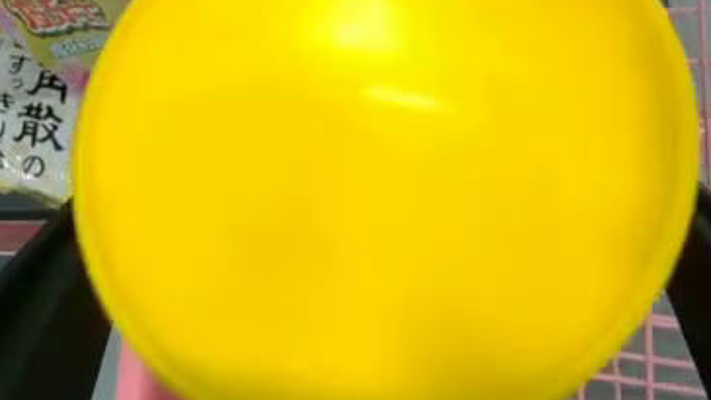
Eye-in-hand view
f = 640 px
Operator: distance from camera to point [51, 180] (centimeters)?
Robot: 47.8 cm.
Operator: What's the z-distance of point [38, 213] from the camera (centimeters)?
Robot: 49.5 cm.
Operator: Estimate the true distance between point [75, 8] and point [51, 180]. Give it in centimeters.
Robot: 18.6 cm.
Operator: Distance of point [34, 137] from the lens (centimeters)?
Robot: 48.1 cm.
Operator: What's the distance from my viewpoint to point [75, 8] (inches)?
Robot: 13.2 in.
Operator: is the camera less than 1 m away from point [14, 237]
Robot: Yep.
